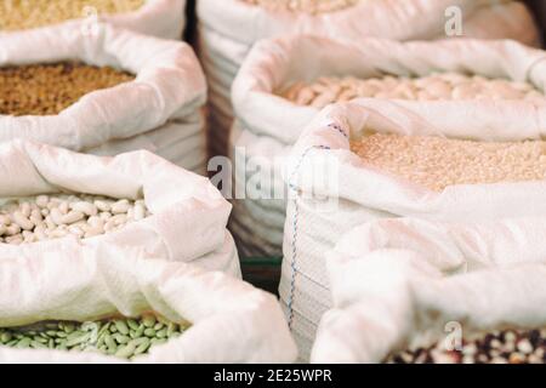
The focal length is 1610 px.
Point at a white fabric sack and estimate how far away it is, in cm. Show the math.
Pixel: (263, 195)
Edge pixels: (254, 133), (261, 256)
Span in the image = sqrt((261 - 254)**2 + (256 - 133)**2) = 123 px
Real span ~ 12.5 cm
Distance from the camera = focal length * real span / span in the image = 1610 * 12.5 / 123 = 163.6 cm
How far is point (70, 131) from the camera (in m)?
1.54
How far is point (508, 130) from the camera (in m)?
1.54
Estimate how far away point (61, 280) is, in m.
1.29
